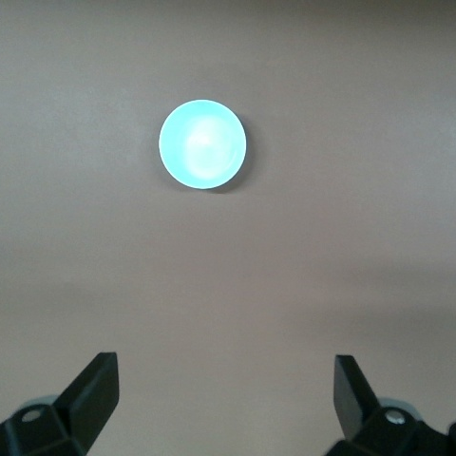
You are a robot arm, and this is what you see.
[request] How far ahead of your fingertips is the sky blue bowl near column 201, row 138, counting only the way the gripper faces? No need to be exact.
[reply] roughly 40 centimeters
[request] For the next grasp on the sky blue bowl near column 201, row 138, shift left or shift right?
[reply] left
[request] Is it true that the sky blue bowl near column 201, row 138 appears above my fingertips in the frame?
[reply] yes
